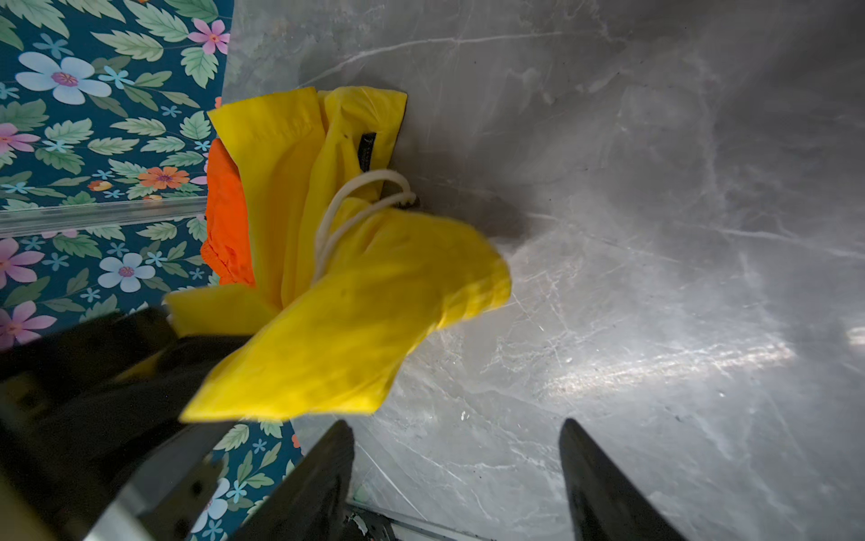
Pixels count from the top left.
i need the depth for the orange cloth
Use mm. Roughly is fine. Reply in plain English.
The orange cloth is at a depth of 609 mm.
